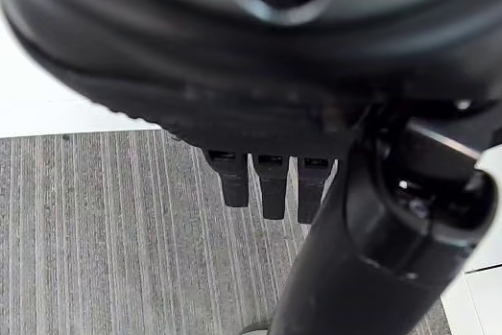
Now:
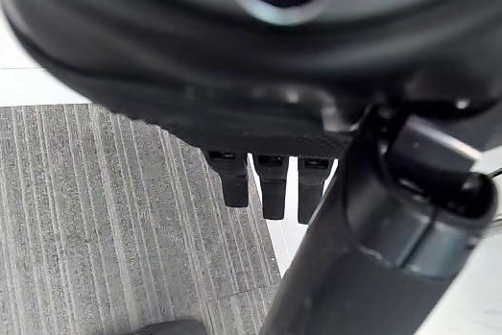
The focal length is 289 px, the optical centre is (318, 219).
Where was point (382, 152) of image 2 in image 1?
on the gripper
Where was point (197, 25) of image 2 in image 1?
on the gripper
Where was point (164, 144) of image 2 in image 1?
hidden
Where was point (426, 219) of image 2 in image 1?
moved
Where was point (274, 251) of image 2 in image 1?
hidden
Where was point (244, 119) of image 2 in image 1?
on the gripper
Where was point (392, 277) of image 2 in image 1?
on the gripper
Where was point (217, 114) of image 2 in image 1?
on the gripper
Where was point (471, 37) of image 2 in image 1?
on the gripper
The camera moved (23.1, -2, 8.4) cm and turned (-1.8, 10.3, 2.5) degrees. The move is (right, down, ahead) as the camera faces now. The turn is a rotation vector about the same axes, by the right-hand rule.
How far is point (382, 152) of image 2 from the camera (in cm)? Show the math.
In image 1: it moves with the camera, so can't triangulate
Depth by eye: about 5.6 cm
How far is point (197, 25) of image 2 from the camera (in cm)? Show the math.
In image 1: it moves with the camera, so can't triangulate
Depth by eye: about 4.4 cm
